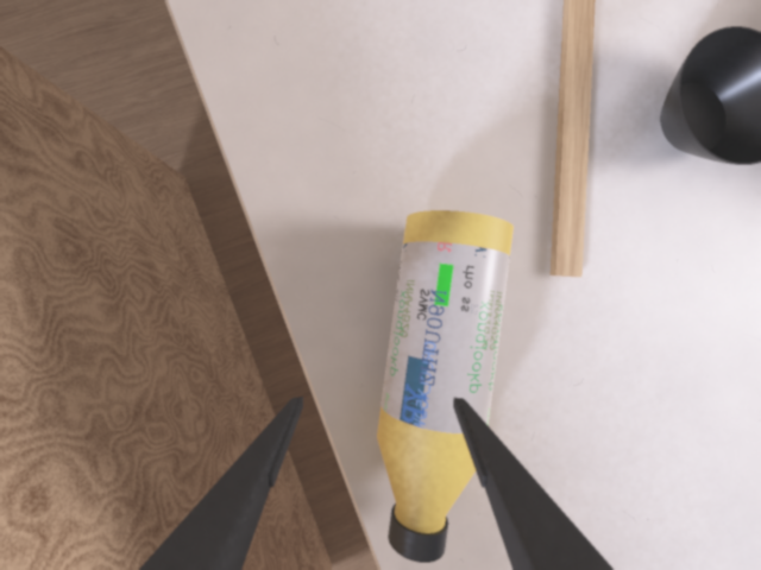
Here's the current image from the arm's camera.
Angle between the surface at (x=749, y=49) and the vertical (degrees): 29
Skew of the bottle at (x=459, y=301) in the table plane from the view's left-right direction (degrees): 82
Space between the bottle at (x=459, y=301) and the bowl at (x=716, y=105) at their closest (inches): 4.7
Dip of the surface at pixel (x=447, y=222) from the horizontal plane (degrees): 27
